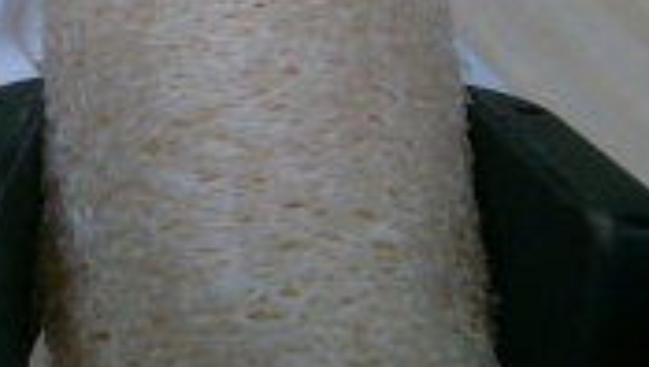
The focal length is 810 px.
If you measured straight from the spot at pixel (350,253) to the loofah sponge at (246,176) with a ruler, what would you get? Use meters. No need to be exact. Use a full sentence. distance from the spot at pixel (350,253) to the loofah sponge at (246,176) is roughly 0.01 metres
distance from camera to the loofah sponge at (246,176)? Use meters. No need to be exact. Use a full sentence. From the lens, the loofah sponge at (246,176) is about 0.07 metres away.
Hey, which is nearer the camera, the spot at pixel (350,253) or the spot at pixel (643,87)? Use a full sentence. Between the spot at pixel (643,87) and the spot at pixel (350,253), the nearer to the camera turns out to be the spot at pixel (350,253).
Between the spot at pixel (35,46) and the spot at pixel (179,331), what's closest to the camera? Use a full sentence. In the depth comparison of the spot at pixel (35,46) and the spot at pixel (179,331), the closer one is the spot at pixel (179,331).
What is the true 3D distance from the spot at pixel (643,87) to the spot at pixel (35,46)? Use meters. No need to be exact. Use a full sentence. The spot at pixel (643,87) and the spot at pixel (35,46) are 0.11 metres apart.
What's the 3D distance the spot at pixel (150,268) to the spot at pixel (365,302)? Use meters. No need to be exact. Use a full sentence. The spot at pixel (150,268) and the spot at pixel (365,302) sit about 0.02 metres from each other.
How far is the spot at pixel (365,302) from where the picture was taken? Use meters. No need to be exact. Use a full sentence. The camera sees the spot at pixel (365,302) at a depth of 0.07 metres.
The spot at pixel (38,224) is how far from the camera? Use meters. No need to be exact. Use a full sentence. Seen from the camera, the spot at pixel (38,224) lies at a depth of 0.08 metres.
